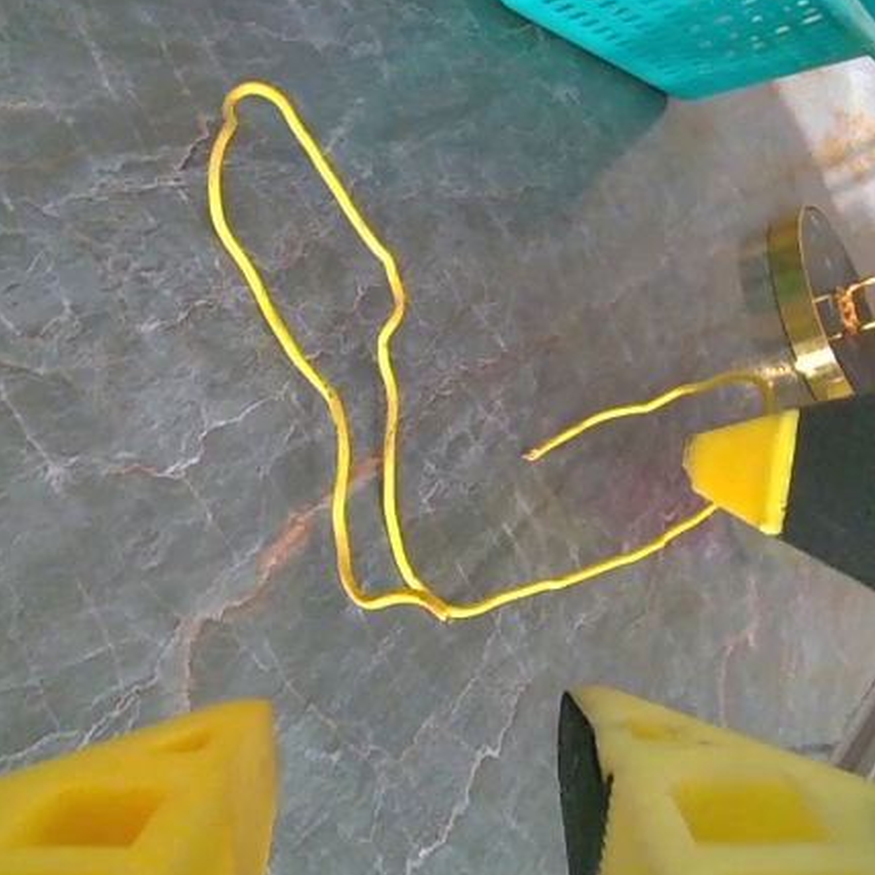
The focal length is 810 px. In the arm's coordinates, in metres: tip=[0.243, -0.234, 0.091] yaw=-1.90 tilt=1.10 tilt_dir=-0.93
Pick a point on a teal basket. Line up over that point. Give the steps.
Teal basket: pixel (702, 19)
Going straight down, the gripper lands at: (94, 742)
Gap right in the picture: about 0.197 m
Gap up in the picture: about 0.288 m
Picture right, in the arm's axes = (cos(yaw), sin(yaw)) = (cos(-1.90), sin(-1.90)) = (-0.323, -0.946)
Picture up, in the arm's axes = (-sin(yaw), cos(yaw)) = (0.946, -0.323)
Move = gap right * picture right + gap up * picture up = 0.197 * (-0.323, -0.946) + 0.288 * (0.946, -0.323) = (0.209, -0.279) m
Target = tip + move = (0.243, -0.234) + (0.209, -0.279) = (0.452, -0.513) m
Distance to move = sqrt(0.209^2 + (-0.279)^2) = 0.349 m
Lined up to begin with (within 0.02 m)? 0.349 >= 0.02, so no
